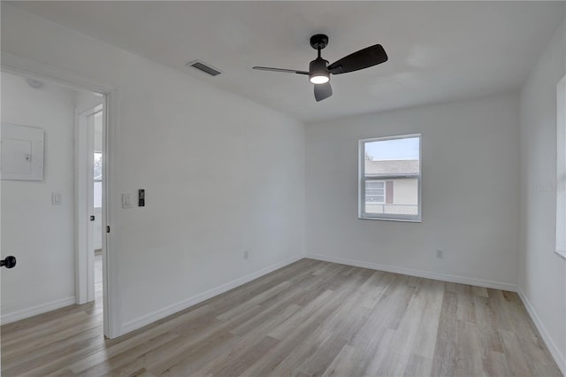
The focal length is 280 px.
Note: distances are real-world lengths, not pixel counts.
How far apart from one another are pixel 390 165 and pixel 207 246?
9.97 ft

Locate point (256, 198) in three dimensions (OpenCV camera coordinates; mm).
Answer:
(-384, 150, 4078)

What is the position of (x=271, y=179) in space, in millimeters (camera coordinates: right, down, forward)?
(-175, -147, 4391)

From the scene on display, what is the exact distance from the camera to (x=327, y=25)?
2080mm

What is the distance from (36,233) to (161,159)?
1527 millimetres

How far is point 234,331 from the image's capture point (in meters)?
2.56

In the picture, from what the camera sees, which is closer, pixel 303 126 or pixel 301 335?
pixel 301 335

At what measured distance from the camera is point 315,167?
16.7ft

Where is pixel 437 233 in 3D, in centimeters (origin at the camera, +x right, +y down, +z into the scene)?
(222, 64, 399)

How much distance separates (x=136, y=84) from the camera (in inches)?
103

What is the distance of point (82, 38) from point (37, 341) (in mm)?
2564

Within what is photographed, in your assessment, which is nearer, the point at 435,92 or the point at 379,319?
the point at 379,319

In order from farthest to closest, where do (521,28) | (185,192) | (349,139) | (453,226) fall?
(349,139)
(453,226)
(185,192)
(521,28)

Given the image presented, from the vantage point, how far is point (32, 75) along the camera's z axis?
2.03 meters

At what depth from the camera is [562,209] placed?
214 centimetres

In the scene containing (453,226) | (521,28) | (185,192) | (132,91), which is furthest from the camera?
(453,226)

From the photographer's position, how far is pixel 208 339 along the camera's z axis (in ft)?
7.96

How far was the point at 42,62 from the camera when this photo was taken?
204cm

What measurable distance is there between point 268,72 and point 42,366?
10.3 ft

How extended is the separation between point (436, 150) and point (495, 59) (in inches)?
60.5

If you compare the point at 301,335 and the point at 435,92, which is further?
the point at 435,92

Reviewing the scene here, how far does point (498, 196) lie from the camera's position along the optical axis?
361 centimetres

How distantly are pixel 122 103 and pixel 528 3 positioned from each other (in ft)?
10.4
